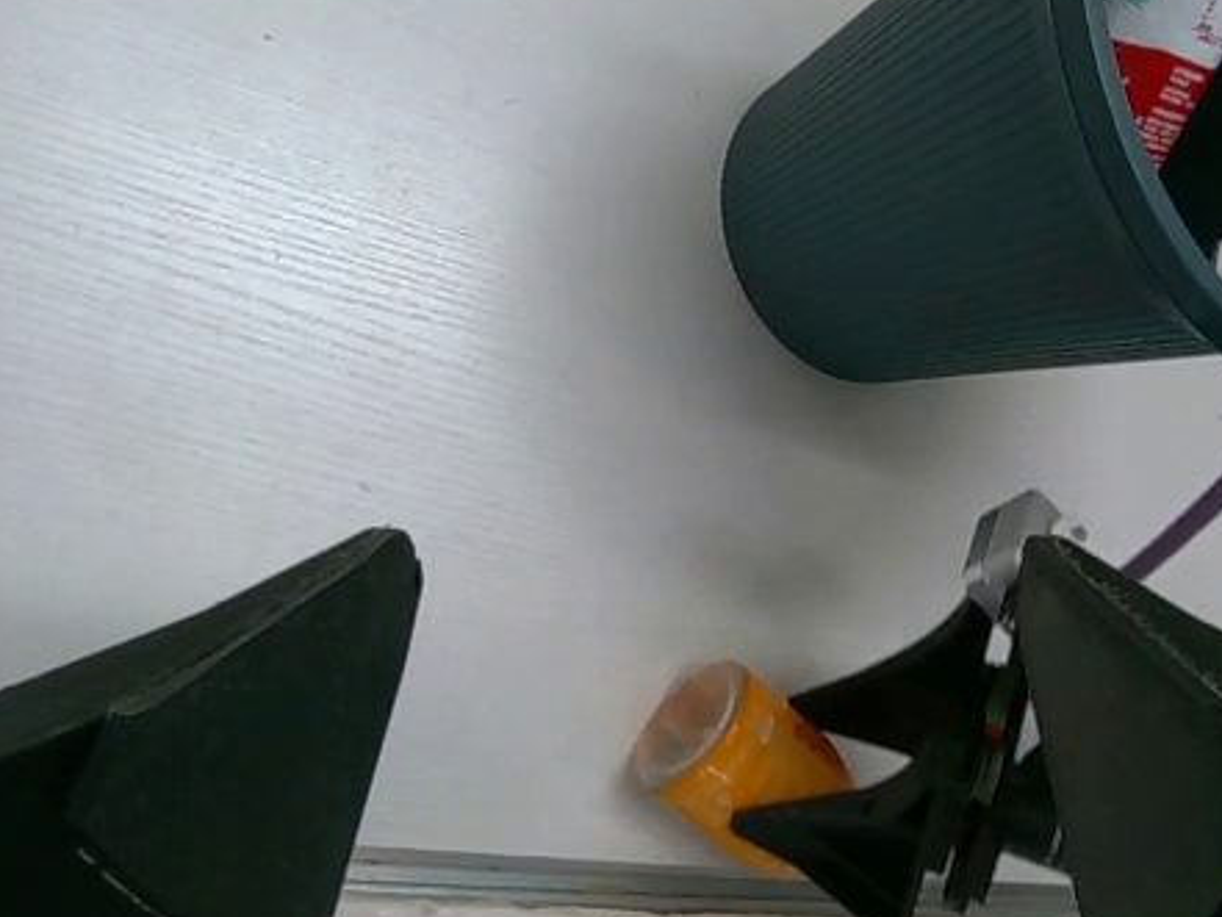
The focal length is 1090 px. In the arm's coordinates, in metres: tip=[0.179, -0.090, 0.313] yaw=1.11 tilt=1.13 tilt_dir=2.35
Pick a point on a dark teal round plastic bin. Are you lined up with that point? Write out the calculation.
Dark teal round plastic bin: at (946, 203)
Spot straight below the gripper: (268, 569)
Error right in the image ≈ 0.175 m
Error up in the image ≈ 0.125 m
Image right, in the arm's axes = (cos(yaw), sin(yaw)) = (cos(1.11), sin(1.11)) = (0.445, 0.896)
Image up, in the arm's axes = (-sin(yaw), cos(yaw)) = (-0.896, 0.445)
Move = error right · image right + error up · image up = 0.175 · (0.445, 0.896) + 0.125 · (-0.896, 0.445) = (-0.034, 0.212) m
Target = tip + move = (0.179, -0.090) + (-0.034, 0.212) = (0.145, 0.122) m
Distance to move = √((-0.034)² + 0.212²) = 0.215 m
Lined up (within 0.02 m)? 0.215 ≥ 0.02, so no
